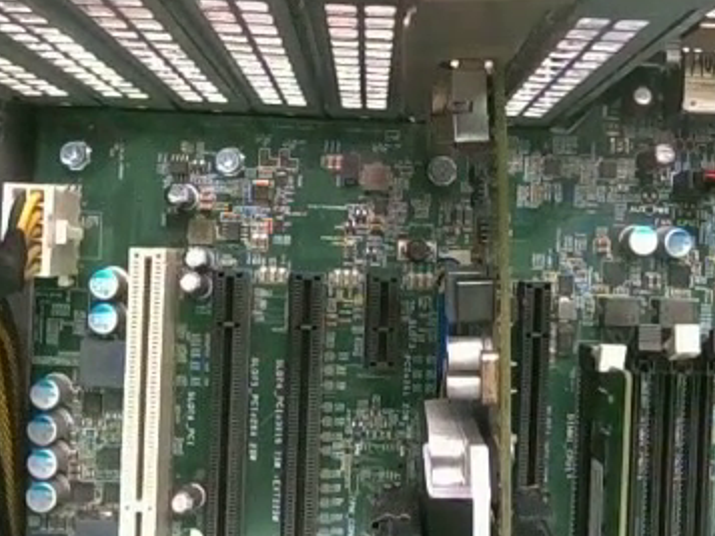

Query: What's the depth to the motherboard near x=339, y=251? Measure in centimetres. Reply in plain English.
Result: Along the camera's viewing axis, the motherboard near x=339, y=251 is 21.9 centimetres out.
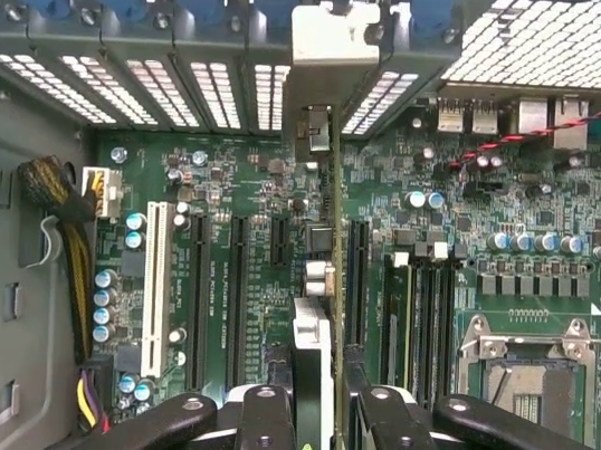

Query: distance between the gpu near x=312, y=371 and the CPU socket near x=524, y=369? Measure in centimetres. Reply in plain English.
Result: The real-world distance between the gpu near x=312, y=371 and the CPU socket near x=524, y=369 is approximately 15.7 centimetres.
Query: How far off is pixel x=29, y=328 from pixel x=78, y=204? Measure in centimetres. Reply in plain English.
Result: The distance from pixel x=78, y=204 to pixel x=29, y=328 is 5.9 centimetres.
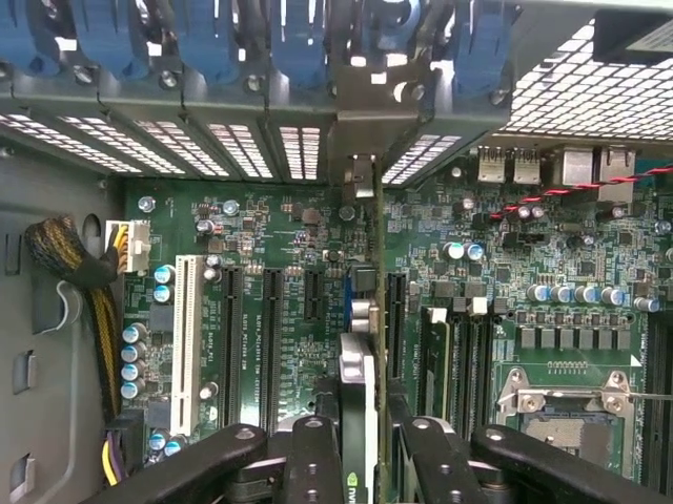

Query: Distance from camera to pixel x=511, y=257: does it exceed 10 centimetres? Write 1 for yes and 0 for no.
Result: 1
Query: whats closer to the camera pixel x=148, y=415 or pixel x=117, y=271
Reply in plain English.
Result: For pixel x=148, y=415 versus pixel x=117, y=271, closer to the camera is pixel x=117, y=271.
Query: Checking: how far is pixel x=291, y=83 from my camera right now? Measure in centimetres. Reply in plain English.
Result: Pixel x=291, y=83 has a depth from the camera of 9.9 centimetres.
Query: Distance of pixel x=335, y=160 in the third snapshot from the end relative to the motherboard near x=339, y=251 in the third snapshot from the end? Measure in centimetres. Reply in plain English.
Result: The straight-line distance between the motherboard near x=339, y=251 in the third snapshot from the end and pixel x=335, y=160 in the third snapshot from the end is 2.5 centimetres.
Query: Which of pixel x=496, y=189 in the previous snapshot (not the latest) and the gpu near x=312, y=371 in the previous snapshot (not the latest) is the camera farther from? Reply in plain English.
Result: Of pixel x=496, y=189 in the previous snapshot (not the latest) and the gpu near x=312, y=371 in the previous snapshot (not the latest), the more distant from the viewpoint is pixel x=496, y=189 in the previous snapshot (not the latest).
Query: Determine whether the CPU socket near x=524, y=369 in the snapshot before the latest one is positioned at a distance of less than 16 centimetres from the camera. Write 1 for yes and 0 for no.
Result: 0
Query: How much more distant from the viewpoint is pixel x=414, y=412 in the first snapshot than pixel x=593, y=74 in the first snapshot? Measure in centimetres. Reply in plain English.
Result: Pixel x=414, y=412 in the first snapshot sits deeper in the scene than pixel x=593, y=74 in the first snapshot, by 5.7 centimetres.
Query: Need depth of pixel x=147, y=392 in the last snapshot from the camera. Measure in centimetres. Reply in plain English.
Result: Along the camera's viewing axis, pixel x=147, y=392 in the last snapshot is 20.5 centimetres out.
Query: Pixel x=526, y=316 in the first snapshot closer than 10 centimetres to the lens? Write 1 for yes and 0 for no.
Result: 0
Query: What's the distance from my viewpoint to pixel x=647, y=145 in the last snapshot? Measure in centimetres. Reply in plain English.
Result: As far as I can tell, pixel x=647, y=145 in the last snapshot is 18.5 centimetres from the camera.
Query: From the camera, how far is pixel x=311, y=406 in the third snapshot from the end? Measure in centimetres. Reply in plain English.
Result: Seen from the camera, pixel x=311, y=406 in the third snapshot from the end lies at a depth of 21.8 centimetres.
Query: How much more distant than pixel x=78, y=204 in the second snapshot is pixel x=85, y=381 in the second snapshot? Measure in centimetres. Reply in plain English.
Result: The front-to-back separation from pixel x=78, y=204 in the second snapshot back to pixel x=85, y=381 in the second snapshot is 3.0 centimetres.
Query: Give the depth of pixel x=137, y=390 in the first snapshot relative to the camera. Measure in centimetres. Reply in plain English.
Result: Pixel x=137, y=390 in the first snapshot is at a depth of 20.7 centimetres.
